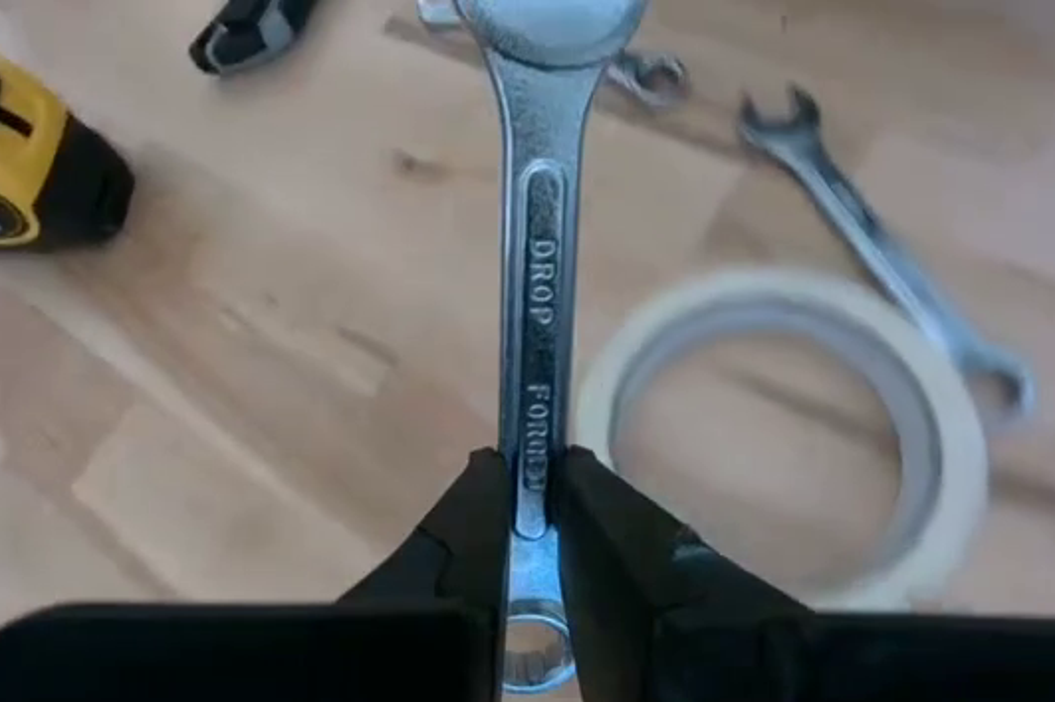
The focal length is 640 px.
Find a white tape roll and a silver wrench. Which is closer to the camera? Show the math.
White tape roll: at (804, 304), depth ≈ 18.0 cm
Silver wrench: at (786, 139), depth ≈ 21.2 cm
Depths: 18.0 < 21.2
Closer to the camera: white tape roll
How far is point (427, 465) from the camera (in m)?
0.204
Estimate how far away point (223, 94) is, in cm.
28.4
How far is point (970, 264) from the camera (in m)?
0.187
